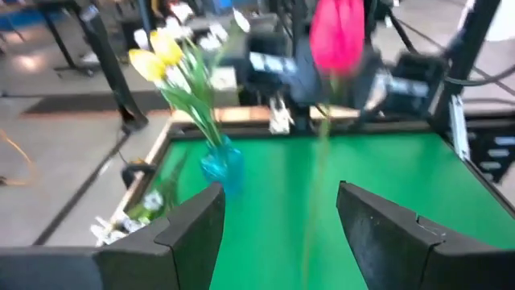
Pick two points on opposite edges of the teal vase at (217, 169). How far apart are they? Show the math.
Actual size ≈ 8.5 cm
Endpoints: (204, 176), (242, 158)
Apparent size = √((242 - 204)² + (176 - 158)²) = 42 px
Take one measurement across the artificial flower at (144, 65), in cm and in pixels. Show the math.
Actual size ≈ 3.2 cm
Endpoints: (138, 72), (155, 55)
Apparent size = √((155 - 138)² + (72 - 55)²) = 24 px
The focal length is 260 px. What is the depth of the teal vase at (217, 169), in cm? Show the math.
Depth = focal length × actual size / apparent size = 260 × 8.5 / 42 = 52.6 cm
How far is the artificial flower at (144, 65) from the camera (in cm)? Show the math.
Depth = focal length × actual size / apparent size = 260 × 3.2 / 24 = 34.7 cm
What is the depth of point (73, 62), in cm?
366.5
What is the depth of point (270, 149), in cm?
66.8
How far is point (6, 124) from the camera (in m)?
2.63
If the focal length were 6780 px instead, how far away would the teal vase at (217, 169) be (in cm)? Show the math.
Depth = focal length × actual size / apparent size = 6780 × 8.5 / 42 = 1372.1 cm
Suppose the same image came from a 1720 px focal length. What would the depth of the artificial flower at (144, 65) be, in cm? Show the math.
Depth = focal length × actual size / apparent size = 1720 × 3.2 / 24 = 229.3 cm
